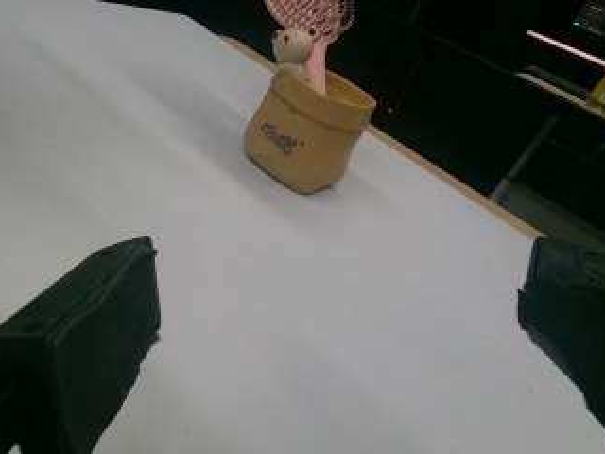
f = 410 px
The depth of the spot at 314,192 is 13 inches.
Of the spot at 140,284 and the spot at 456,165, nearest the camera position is the spot at 140,284.
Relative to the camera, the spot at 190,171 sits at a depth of 11 inches.
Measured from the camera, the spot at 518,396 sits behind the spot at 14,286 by 2 inches.
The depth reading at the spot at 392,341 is 9 inches.
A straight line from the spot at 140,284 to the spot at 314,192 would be 10 inches long.
